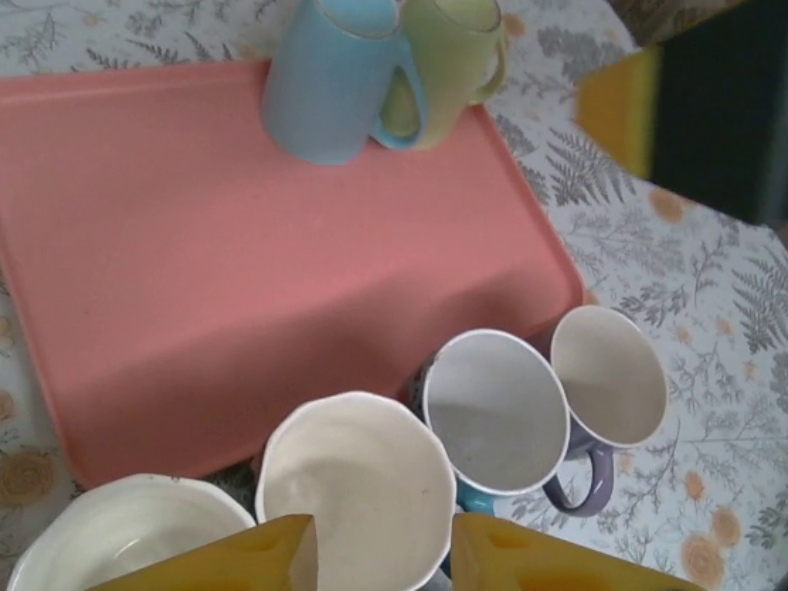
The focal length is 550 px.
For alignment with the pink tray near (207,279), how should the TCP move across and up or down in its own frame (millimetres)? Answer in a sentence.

To line the gripper up with the pink tray near (207,279) in its own frame, it should move 106 mm to the left and 46 mm down.

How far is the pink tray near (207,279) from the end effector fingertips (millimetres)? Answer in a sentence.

Distance from the claw tips to the pink tray near (207,279) is estimated at 279 mm.

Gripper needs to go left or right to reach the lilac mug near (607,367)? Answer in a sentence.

With respect to the fingers, the lilac mug near (607,367) is located on the right.

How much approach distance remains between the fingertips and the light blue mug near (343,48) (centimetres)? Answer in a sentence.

The forward offset of the light blue mug near (343,48) from the gripper's fingertips along the tool axis is 29.0 cm.

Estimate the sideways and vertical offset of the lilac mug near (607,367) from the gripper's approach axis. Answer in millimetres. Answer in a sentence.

The sideways and vertical offset from the gripper's axis to the lilac mug near (607,367) is 152 mm to the right and 106 mm down.

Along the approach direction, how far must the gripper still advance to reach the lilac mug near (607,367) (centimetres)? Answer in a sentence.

The fingertips would draw even with the lilac mug near (607,367) after a forward move of 25.2 cm.

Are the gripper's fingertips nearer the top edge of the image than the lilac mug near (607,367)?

No.

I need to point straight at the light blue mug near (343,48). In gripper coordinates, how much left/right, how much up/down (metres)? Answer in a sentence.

The in-plane displacement from the gripper axis to the light blue mug near (343,48) amounts to 0.021 m to the left and 0.083 m up.

